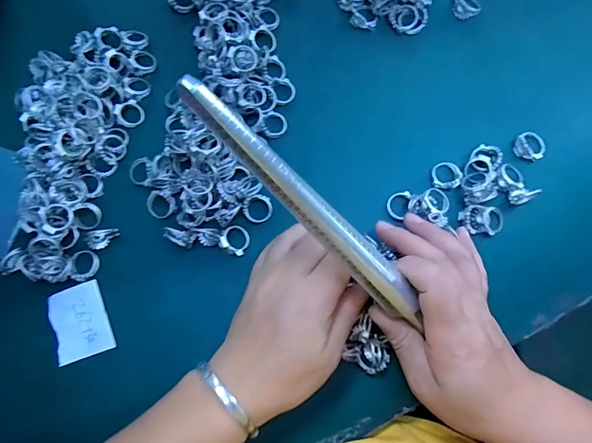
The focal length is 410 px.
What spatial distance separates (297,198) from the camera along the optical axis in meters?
0.203

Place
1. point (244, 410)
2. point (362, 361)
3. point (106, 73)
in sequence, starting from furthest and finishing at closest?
point (106, 73), point (362, 361), point (244, 410)

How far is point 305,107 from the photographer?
34.0 cm

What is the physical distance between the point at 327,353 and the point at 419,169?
0.549 feet

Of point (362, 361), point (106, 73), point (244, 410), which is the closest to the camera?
point (244, 410)

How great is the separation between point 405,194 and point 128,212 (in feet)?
0.713

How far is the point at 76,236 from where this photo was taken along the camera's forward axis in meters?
0.313

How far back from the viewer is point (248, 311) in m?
0.264

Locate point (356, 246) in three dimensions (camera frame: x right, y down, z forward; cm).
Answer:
(3.3, 1.4, 22.6)

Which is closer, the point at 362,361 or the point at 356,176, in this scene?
the point at 362,361

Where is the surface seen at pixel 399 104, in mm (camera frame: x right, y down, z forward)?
(87, -99, 346)

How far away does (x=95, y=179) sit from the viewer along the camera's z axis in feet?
1.056

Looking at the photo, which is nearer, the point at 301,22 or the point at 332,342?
the point at 332,342

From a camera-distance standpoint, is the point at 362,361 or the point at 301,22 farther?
the point at 301,22

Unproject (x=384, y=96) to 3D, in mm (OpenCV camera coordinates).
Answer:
(75, -106, 347)

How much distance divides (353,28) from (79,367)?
350mm

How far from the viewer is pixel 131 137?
13.00 inches

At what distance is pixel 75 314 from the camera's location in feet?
0.995

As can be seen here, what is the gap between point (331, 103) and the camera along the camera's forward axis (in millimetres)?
345

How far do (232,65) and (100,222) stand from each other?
15.9cm

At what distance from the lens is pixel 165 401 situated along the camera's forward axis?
249 millimetres

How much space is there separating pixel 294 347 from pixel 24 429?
8.25 inches

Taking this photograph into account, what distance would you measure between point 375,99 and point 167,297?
0.233 meters
